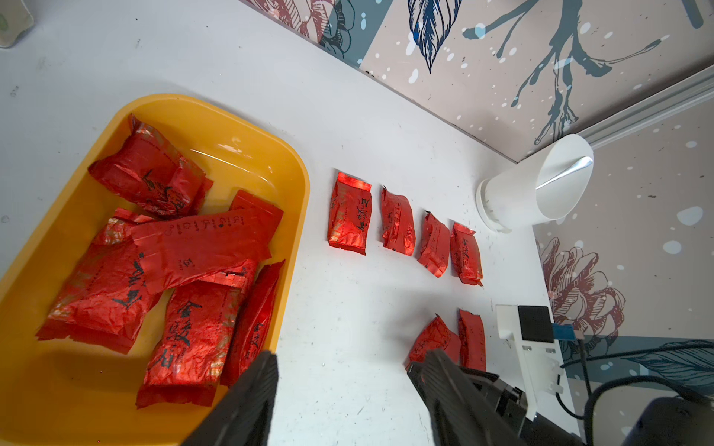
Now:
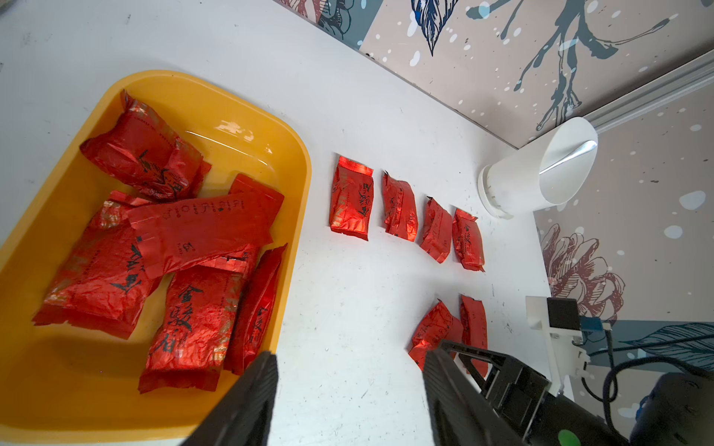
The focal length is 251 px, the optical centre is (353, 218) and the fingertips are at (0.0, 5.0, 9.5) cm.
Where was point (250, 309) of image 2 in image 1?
[248, 324]
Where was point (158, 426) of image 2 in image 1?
[155, 442]
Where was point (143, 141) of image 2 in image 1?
[148, 161]
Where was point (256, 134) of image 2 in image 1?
[257, 151]
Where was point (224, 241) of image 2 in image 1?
[223, 257]
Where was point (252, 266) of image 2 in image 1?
[250, 281]
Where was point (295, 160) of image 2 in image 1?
[294, 176]
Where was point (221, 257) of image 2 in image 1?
[221, 272]
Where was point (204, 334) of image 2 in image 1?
[202, 349]
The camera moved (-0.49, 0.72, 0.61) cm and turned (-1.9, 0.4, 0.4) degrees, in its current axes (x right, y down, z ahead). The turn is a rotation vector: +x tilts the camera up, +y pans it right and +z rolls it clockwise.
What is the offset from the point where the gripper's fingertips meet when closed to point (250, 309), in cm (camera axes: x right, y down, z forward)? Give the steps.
In image 1: (248, 324)
Lens distortion: small
Corrected for the turn = (248, 324) rotated by (1.9, -0.4, -0.4) degrees = (248, 315)
Parallax in y = 315 - 309 = 6 px, too small to triangulate
Depth: about 20.6 cm
Right of the camera: about -8.4 cm
Down from the camera: about 7.0 cm
Offset = (right, down, depth) - fingertips = (-8.4, 7.0, 20.6) - (0.0, 5.0, 9.5) = (-8.4, 2.0, 11.1) cm
Is that point where the fingertips would close? no
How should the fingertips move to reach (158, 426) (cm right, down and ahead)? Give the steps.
In image 1: (155, 442)
Lens distortion: small
Corrected for the turn = (155, 442) rotated by (1.9, -0.4, -0.4) degrees = (159, 430)
Parallax in y = 430 - 426 = 4 px, too small to triangulate
Depth: about 16.0 cm
Right of the camera: about -12.5 cm
Down from the camera: about 12.5 cm
Offset = (right, down, depth) - fingertips = (-12.5, 12.5, 16.0) - (0.0, 5.0, 9.5) = (-12.5, 7.5, 6.5) cm
Is that point where the fingertips would close? no
